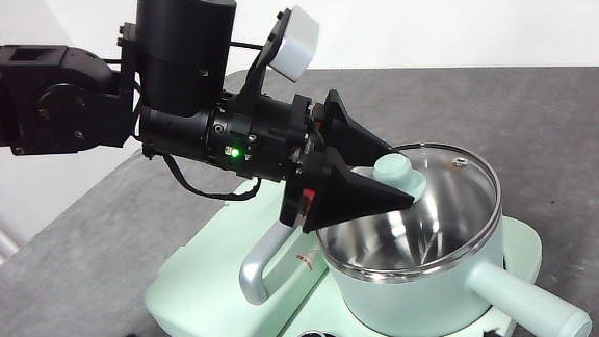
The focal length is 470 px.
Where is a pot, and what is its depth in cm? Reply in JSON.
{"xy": [417, 270], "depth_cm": 34.1}
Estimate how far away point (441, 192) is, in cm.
39.1
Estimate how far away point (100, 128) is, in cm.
31.9
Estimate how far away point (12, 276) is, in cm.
79.3
